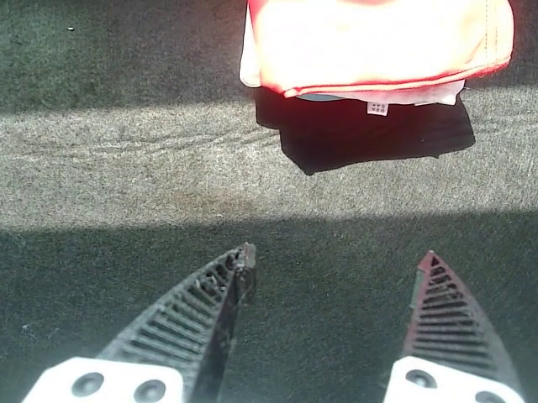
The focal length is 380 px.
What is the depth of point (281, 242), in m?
0.296
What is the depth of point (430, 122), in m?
0.309
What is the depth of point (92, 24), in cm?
30.4
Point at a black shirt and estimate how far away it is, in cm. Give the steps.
Pixel: (370, 138)
Edge pixels: (279, 131), (474, 138)
Apparent size = √((474 − 279)² + (138 − 131)²) = 195 px
Physical size ≈ 15.8 cm
Distance = focal length × physical size / apparent size = 380 × 15.8 / 195 = 30.8 cm
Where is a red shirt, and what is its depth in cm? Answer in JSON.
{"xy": [379, 37], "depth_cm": 22.3}
